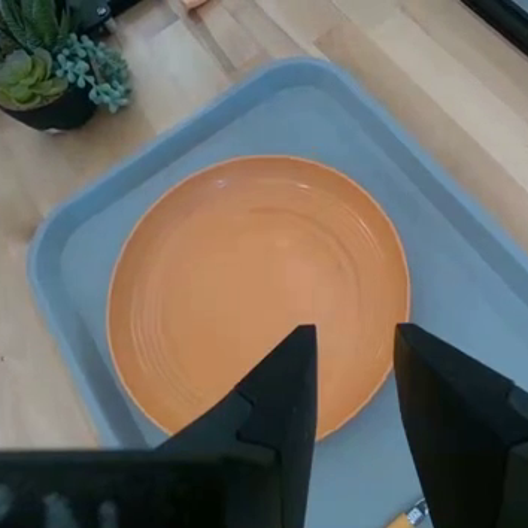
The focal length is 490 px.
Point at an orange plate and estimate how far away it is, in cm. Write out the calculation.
Pixel: (263, 252)
Endpoints: (110, 290), (408, 302)
Apparent span = √((408 - 110)² + (302 - 290)²) = 298 px
Physical span ≈ 24.7 cm
Distance from the camera = focal length · physical span / apparent span = 490 · 24.7 / 298 = 40.6 cm
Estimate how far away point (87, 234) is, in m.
0.468
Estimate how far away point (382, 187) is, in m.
0.438
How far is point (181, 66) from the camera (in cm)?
52.7
